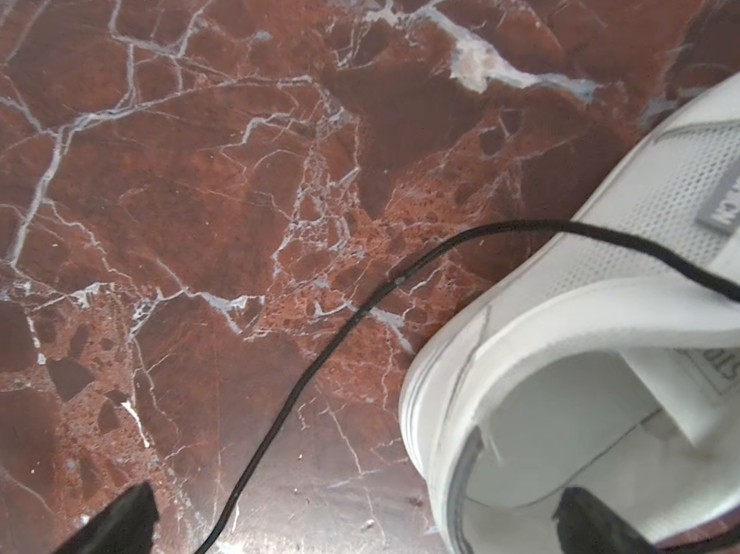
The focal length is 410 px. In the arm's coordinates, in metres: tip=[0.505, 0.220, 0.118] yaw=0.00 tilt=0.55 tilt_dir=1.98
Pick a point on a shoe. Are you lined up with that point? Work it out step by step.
Shoe: pixel (657, 381)
Spot straight below the gripper: (395, 394)
Offset right in the picture: about 0.086 m
Offset up in the picture: about 0.020 m
Picture right, in the arm's axes = (cos(yaw), sin(yaw)) = (cos(0.00), sin(0.00)) = (1.000, 0.000)
Picture up, in the arm's axes = (-sin(yaw), cos(yaw)) = (0.000, 1.000)
Move = offset right * picture right + offset up * picture up = 0.086 * (1.000, 0.000) + 0.020 * (0.000, 1.000) = (0.086, 0.020) m
Goal = tip + move = (0.505, 0.220) + (0.086, 0.020) = (0.591, 0.240) m
Distance to move = sqrt(0.086^2 + 0.020^2) = 0.088 m
Lined up (within 0.02 m)? 0.088 >= 0.02, so no
